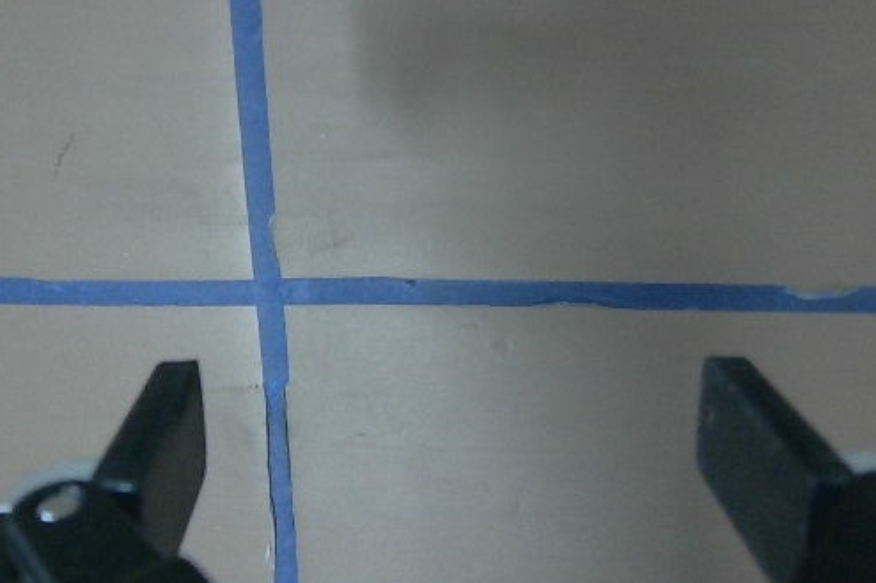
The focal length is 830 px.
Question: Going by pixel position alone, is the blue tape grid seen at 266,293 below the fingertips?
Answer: No

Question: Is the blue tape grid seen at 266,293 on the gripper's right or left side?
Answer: Left

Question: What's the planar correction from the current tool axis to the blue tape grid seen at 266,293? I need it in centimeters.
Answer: Left: 5.9 cm, down: 3.0 cm

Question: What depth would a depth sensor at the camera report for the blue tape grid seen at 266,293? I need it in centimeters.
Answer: Approximately 29.6 cm

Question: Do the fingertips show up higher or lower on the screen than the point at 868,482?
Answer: Higher

